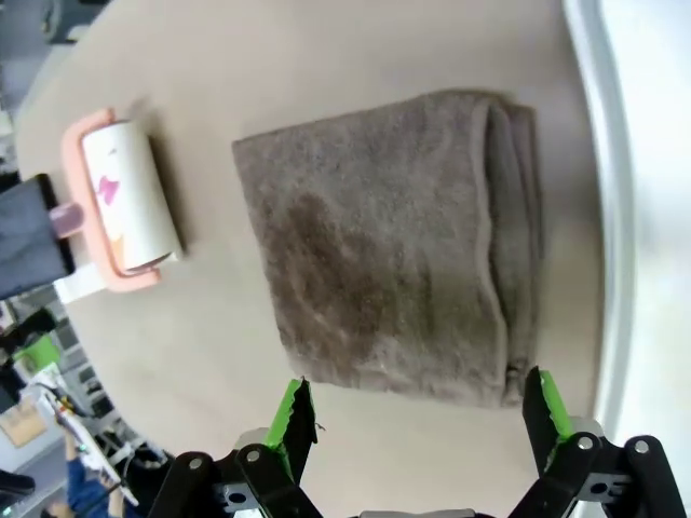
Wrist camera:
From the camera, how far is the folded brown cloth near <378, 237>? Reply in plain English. Measured from the camera, the folded brown cloth near <378, 237> is 194 millimeters away.
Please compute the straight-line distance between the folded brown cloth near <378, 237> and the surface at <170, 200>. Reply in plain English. The direct distance between the folded brown cloth near <378, 237> and the surface at <170, 200> works out to 180 millimeters.
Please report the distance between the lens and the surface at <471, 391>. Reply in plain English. Along the camera's viewing axis, the surface at <471, 391> is 191 millimeters out.
